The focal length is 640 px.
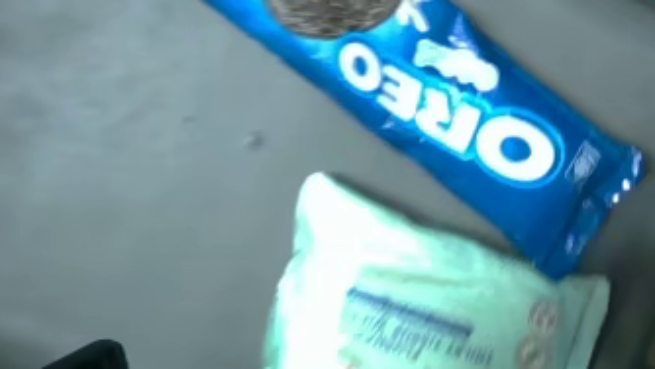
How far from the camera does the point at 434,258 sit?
235mm

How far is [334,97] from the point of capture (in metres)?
0.23

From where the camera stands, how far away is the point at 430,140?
8.92 inches

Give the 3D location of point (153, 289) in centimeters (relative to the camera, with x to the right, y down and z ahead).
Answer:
(-6.3, 3.9, 25.6)

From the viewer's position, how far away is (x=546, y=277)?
0.24 metres

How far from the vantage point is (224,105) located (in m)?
0.25

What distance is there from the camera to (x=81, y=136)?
0.822ft

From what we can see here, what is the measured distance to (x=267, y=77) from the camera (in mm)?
246

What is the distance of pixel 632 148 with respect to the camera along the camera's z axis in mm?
238

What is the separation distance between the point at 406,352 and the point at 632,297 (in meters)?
0.10

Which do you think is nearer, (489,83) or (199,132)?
(489,83)

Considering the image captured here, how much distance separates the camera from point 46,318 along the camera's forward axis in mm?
258

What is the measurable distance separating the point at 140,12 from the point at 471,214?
0.14 m

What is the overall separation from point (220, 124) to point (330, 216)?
0.06 m

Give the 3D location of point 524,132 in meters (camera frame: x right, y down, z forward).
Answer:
(0.072, -0.019, 0.223)

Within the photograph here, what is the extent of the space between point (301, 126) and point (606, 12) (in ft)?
0.43

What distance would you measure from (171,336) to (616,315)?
0.587 ft

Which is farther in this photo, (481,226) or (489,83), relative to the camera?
(481,226)

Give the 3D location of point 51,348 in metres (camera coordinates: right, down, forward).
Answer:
(-0.100, 0.060, 0.258)

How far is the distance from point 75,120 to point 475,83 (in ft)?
0.48

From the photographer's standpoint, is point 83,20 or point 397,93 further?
point 83,20
